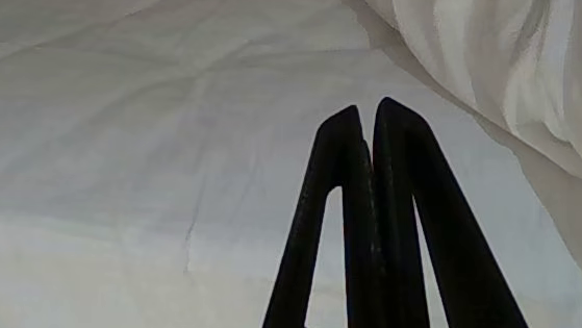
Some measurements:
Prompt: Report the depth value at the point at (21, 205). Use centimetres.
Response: Around 47 cm

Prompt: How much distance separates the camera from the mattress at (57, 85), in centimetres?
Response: Around 52 cm

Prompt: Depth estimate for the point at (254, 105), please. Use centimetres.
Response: Around 50 cm

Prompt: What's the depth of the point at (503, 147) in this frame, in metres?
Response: Around 0.47 m

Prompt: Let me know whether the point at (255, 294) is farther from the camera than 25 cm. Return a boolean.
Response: True

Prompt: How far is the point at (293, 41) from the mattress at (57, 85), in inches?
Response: Around 7 in

